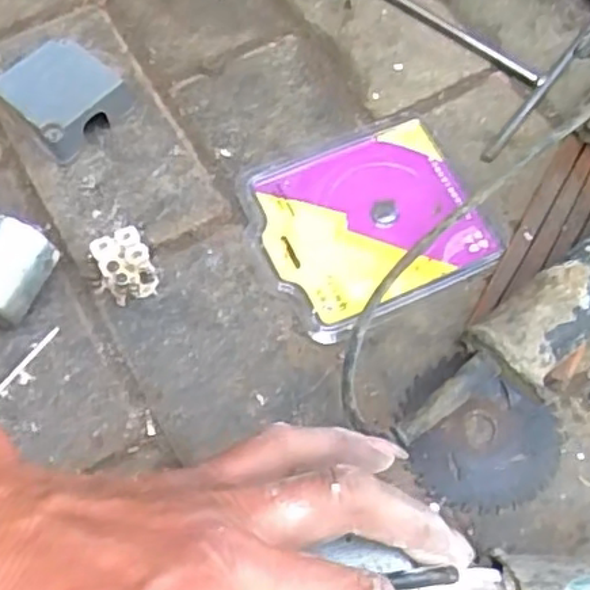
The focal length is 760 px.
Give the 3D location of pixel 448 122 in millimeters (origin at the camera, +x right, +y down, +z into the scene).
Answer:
(120, -135, 592)

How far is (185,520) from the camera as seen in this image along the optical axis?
0.216m

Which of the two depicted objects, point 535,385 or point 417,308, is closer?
point 535,385

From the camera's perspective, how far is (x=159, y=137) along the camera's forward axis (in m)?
0.585

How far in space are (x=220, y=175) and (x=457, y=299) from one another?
0.649 ft

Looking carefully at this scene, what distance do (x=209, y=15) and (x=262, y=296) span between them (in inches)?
10.14

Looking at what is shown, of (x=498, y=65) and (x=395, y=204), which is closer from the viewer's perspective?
(x=395, y=204)

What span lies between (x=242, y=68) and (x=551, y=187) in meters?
0.260

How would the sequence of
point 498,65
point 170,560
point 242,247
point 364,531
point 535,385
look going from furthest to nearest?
point 498,65 → point 242,247 → point 535,385 → point 364,531 → point 170,560

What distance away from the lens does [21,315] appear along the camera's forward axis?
50.3cm

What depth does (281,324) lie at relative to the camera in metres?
0.519

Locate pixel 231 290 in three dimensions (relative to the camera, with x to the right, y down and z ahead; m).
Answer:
(-0.044, -0.003, 0.530)

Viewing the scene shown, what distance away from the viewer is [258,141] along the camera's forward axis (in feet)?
1.913

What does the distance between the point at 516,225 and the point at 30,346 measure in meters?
0.348

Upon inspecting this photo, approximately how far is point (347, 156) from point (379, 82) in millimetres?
77

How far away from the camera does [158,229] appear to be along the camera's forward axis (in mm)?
552

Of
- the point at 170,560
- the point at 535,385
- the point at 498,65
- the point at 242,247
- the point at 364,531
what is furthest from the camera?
the point at 498,65

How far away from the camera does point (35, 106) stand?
549 mm

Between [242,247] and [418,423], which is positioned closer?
[418,423]

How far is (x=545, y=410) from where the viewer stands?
49.0 centimetres

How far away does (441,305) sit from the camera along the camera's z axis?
52.6 cm

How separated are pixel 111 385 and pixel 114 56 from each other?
0.920 feet

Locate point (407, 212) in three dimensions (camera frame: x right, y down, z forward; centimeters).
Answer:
(8.2, -6.0, 55.1)
